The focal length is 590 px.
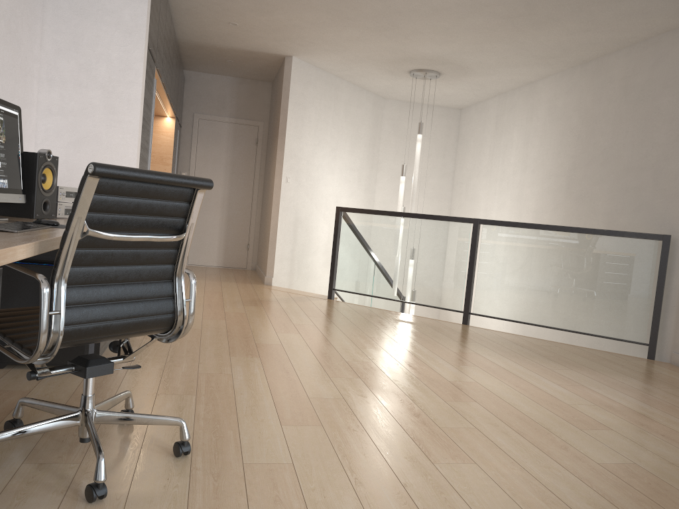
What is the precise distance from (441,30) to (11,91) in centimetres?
373

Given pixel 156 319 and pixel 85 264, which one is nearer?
pixel 85 264

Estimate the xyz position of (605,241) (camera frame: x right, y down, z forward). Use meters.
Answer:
(2.21, -0.11, 4.89)

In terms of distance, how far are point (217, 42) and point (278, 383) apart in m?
4.72

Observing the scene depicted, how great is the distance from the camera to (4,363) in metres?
2.90

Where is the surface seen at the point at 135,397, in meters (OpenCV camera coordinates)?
(-0.93, 0.65, 2.67)

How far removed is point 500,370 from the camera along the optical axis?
152 inches

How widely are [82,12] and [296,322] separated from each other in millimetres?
2685

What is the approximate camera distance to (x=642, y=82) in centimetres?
517

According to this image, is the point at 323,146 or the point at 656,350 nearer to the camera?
the point at 656,350

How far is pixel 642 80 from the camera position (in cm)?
518

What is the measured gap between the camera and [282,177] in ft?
22.7

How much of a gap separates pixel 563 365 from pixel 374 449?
7.73 ft

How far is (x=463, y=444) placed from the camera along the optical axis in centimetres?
248

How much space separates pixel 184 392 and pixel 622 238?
3.75 m

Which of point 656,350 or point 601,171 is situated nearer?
point 656,350

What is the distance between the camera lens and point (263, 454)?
2188 mm

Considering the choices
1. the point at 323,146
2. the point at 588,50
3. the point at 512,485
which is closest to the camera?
the point at 512,485

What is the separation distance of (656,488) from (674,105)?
366 cm

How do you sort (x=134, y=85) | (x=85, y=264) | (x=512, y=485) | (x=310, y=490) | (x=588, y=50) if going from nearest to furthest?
(x=85, y=264) < (x=310, y=490) < (x=512, y=485) < (x=134, y=85) < (x=588, y=50)

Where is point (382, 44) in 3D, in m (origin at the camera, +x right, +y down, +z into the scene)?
(0.45, -2.16, 6.04)

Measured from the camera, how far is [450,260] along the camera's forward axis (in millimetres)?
5623

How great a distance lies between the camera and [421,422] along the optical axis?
2.70m
